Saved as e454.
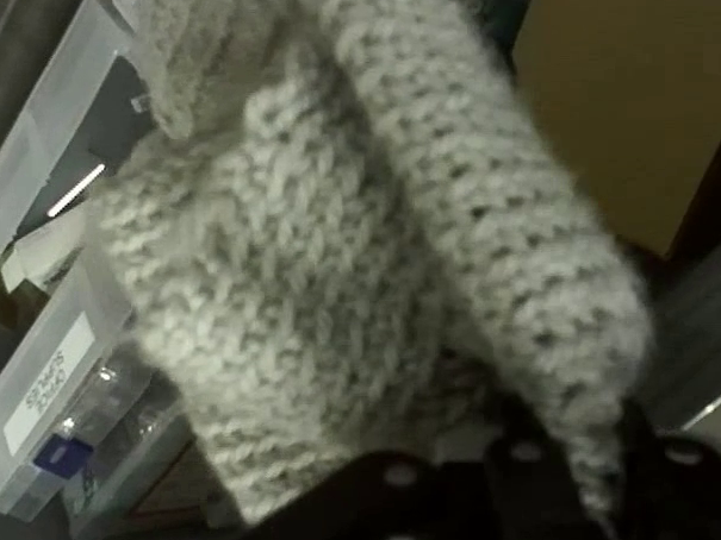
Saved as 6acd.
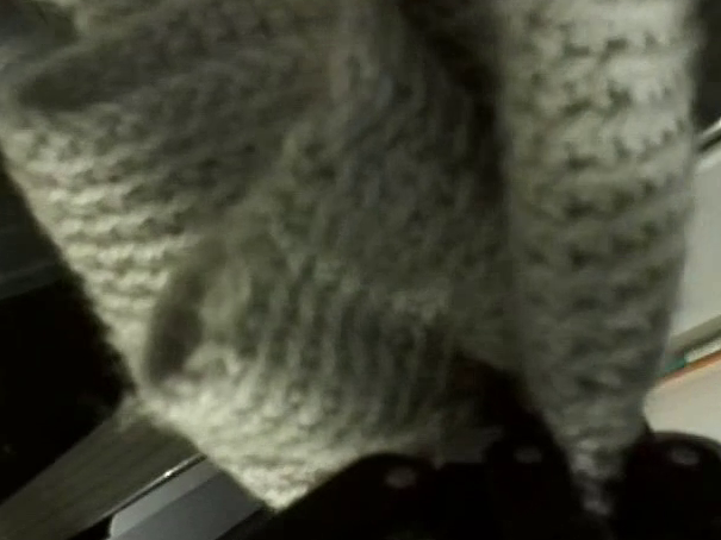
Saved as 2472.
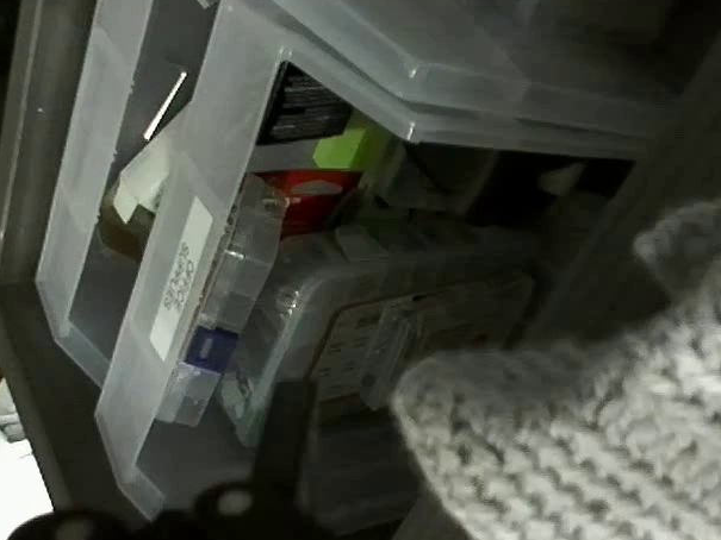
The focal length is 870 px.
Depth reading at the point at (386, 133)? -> The point at (386, 133) sits about 471mm away.
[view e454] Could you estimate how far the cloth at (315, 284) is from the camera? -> About 154mm from the camera.
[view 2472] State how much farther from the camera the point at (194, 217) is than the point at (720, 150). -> That's about 239mm.
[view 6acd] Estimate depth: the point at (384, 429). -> 153mm, roughly.
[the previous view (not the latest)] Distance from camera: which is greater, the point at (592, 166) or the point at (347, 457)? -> That's the point at (347, 457).
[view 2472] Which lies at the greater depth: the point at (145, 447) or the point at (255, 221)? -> The more distant is the point at (145, 447).
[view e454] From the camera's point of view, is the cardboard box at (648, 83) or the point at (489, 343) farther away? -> The cardboard box at (648, 83) sits farther back.
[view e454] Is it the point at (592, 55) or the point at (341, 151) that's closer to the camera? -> The point at (341, 151).
